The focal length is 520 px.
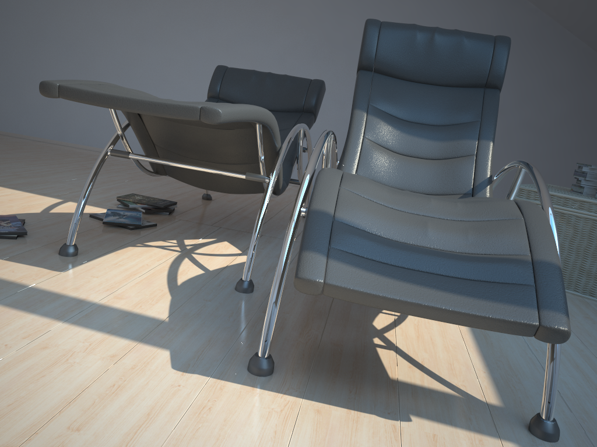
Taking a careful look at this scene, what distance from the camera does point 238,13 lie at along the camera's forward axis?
505cm

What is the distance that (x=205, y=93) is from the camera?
206 inches

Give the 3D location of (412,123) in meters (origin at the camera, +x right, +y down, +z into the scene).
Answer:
(0.55, -0.48, 2.50)

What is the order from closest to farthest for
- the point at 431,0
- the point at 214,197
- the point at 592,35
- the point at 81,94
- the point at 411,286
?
the point at 411,286 < the point at 81,94 < the point at 214,197 < the point at 592,35 < the point at 431,0

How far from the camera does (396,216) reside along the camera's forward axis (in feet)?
4.82

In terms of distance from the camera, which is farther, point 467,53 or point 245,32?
point 245,32

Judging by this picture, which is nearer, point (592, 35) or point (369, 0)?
point (592, 35)

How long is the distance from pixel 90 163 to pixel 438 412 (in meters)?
4.09

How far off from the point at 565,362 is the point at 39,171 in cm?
366

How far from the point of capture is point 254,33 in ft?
16.6

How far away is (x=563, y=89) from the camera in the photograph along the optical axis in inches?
185

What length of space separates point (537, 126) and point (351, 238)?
4144 millimetres

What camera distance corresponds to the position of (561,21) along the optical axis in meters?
4.53

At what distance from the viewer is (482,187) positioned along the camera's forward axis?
2.27m

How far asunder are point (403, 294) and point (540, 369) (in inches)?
34.1

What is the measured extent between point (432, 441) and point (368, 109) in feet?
5.43

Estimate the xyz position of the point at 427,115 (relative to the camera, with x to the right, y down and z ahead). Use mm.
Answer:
(625, -526, 2514)

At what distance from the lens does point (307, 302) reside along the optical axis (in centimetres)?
202

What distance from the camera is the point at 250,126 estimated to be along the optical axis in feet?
7.09

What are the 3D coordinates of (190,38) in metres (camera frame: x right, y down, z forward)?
(-1.08, -1.85, 5.17)

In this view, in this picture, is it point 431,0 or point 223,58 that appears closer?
point 431,0

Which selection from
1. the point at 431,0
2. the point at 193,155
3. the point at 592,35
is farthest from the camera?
the point at 431,0

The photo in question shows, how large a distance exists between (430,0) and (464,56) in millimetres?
2534
